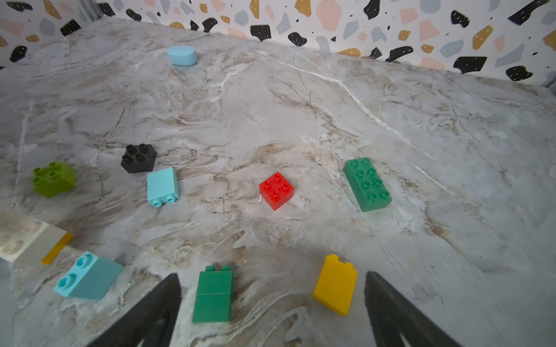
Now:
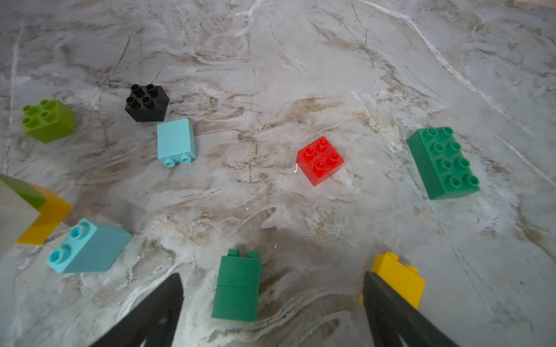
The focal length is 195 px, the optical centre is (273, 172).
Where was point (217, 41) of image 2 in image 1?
[197, 106]
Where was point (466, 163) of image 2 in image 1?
[381, 181]
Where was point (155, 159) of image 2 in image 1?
[145, 201]
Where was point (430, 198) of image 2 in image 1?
[362, 210]
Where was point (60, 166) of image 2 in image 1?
[61, 215]
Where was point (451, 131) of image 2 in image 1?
[369, 160]
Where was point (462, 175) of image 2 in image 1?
[379, 191]
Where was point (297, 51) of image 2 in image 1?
[259, 110]
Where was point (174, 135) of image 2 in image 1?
[161, 181]
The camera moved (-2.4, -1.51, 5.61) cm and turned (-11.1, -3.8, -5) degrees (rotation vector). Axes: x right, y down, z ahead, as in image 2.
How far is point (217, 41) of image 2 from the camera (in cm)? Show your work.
Same point in image 1: (197, 106)
Lens distortion: small, but non-square pixels can throw off triangulation
Depth by eye: about 27.4 cm
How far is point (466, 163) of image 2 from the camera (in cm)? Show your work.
Same point in image 1: (381, 181)
Lens distortion: small
With the camera's turn undone = (381, 181) rotated by (11.1, 3.8, 5) degrees = (400, 153)
Disparity in x = 400 - 466 = -66 px
Pixels from centre = 400 - 273 = 127 px
Depth = (focal length * move right - pixels from centre * move ahead) / disparity = (195 * (-2.4) - 127 * 5.61) / (-66) = (-468 - 712.47) / (-66) = -1180.47 / (-66) = 17.9 cm
